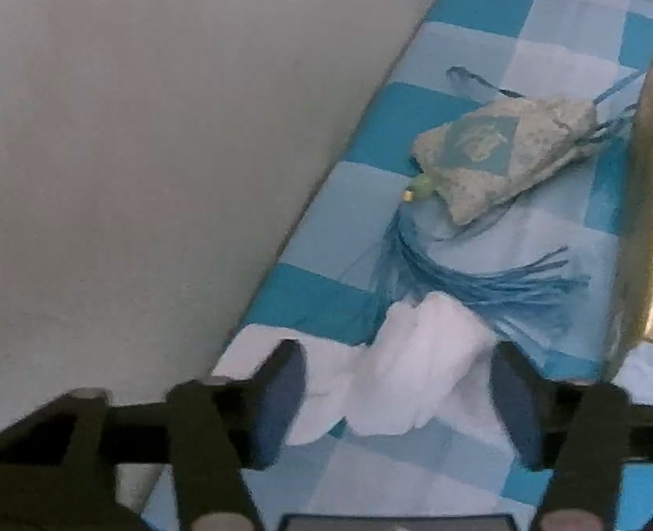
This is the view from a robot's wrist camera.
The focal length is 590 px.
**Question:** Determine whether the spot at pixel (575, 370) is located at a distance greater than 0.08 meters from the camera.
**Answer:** yes

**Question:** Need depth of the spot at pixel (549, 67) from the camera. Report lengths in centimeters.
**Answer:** 27.7 centimeters

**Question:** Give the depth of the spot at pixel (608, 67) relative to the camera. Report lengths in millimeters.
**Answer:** 272 millimeters

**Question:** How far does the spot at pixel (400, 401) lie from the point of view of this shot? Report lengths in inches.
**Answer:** 5.6 inches

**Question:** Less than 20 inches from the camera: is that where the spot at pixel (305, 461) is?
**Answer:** yes

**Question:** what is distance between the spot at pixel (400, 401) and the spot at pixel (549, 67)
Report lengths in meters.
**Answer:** 0.214 meters

